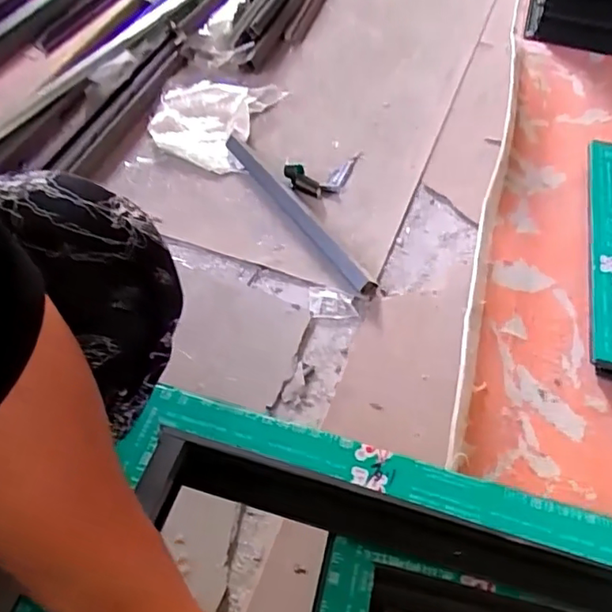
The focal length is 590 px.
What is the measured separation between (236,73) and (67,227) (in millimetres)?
1061

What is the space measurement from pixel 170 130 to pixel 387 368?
62.7 cm

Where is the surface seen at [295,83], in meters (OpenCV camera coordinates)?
(-0.025, -0.515, 1.374)

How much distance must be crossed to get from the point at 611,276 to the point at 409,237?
30.0 cm

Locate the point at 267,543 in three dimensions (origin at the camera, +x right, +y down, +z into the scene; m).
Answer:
(-0.041, 0.252, 0.629)

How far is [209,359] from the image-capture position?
78.1 centimetres

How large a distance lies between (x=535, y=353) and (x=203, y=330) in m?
0.446

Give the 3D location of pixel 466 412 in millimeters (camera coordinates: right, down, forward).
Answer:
(190, 126, 702)

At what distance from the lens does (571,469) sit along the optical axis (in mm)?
689

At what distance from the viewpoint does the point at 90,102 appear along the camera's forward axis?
1100 millimetres

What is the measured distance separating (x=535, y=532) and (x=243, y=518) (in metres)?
0.299

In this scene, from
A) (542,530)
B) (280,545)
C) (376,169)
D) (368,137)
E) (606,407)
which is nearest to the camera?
(542,530)

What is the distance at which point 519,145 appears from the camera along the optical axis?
3.616ft

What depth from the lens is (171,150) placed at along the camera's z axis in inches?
41.18

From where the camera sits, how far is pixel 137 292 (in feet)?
1.004

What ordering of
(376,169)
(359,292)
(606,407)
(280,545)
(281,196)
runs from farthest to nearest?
(376,169)
(281,196)
(359,292)
(606,407)
(280,545)

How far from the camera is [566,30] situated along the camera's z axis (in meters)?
1.401

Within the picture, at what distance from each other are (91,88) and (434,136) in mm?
637

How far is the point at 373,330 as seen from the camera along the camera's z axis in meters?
0.820

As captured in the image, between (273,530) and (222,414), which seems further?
(273,530)

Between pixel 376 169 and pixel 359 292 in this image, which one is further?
pixel 376 169

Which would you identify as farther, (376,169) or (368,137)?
(368,137)

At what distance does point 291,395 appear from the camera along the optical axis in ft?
2.449
